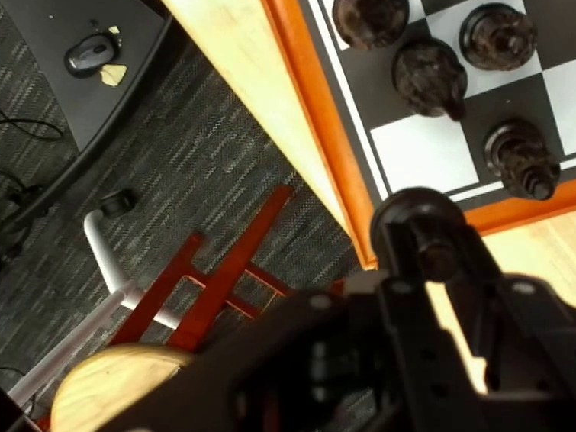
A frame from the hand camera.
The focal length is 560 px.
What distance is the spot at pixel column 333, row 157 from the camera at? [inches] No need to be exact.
about 11 inches
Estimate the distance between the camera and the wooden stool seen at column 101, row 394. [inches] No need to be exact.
about 32 inches
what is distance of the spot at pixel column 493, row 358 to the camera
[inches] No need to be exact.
about 5 inches
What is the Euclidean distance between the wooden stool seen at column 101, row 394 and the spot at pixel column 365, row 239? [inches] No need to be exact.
about 25 inches
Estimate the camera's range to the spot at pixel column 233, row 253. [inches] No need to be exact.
about 42 inches
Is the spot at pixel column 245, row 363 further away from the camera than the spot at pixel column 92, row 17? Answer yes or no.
no
